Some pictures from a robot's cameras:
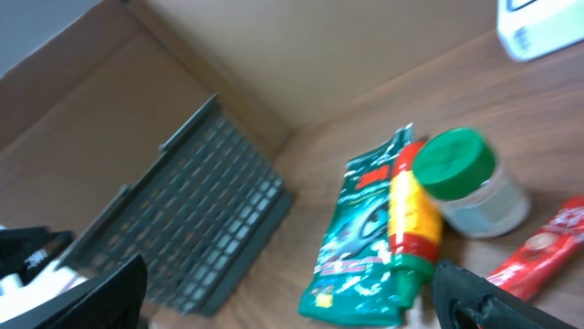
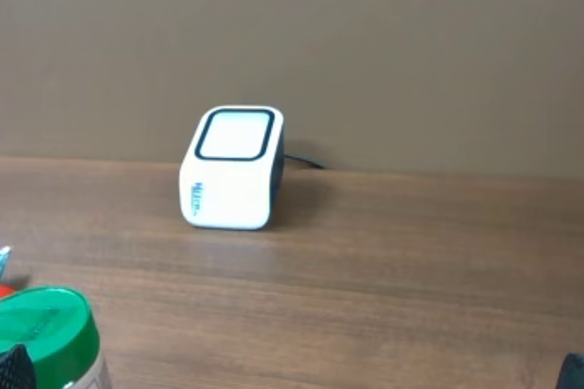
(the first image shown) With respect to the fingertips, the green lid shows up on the right side of the frame.
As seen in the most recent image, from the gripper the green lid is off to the left.
